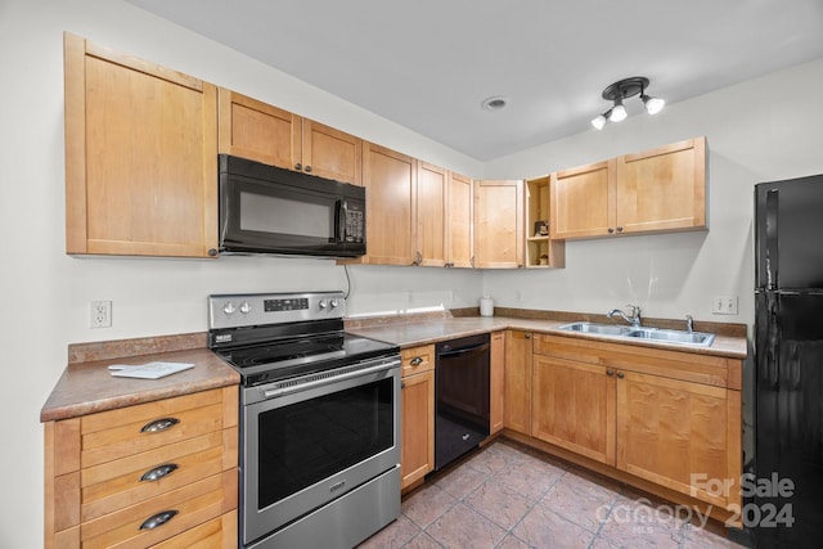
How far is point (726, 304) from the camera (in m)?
2.236
